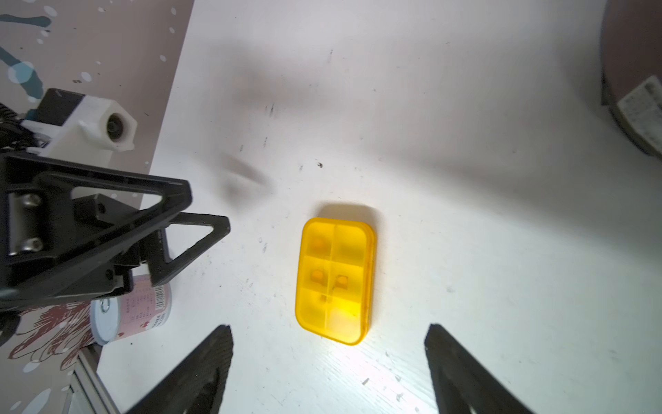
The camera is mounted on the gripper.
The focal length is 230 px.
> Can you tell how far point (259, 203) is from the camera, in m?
approximately 0.277 meters
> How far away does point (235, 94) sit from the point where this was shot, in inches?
approximately 12.3 inches
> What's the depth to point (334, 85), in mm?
approximately 244 millimeters
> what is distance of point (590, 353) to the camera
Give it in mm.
approximately 145 millimeters
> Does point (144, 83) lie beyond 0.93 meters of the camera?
nope
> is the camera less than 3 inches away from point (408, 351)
nope
